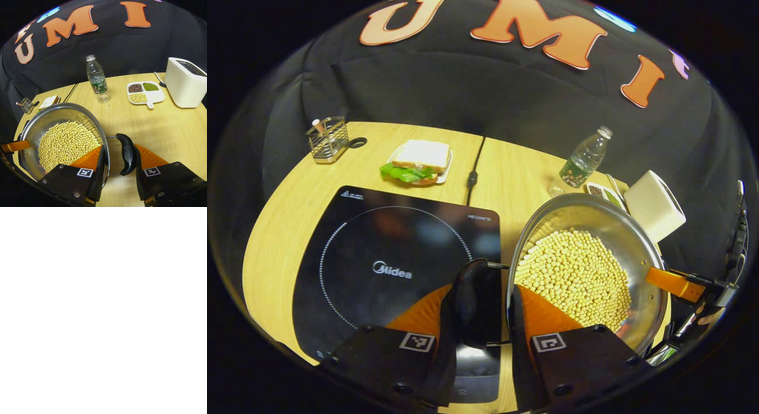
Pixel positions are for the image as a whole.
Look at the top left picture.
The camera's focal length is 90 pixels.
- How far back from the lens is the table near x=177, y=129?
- 21.4 cm
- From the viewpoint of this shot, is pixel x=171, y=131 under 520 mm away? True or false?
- true
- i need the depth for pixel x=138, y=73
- 57.3 cm
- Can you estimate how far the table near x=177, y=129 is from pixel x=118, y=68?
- 52.1 cm
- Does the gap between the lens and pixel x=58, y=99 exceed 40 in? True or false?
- false
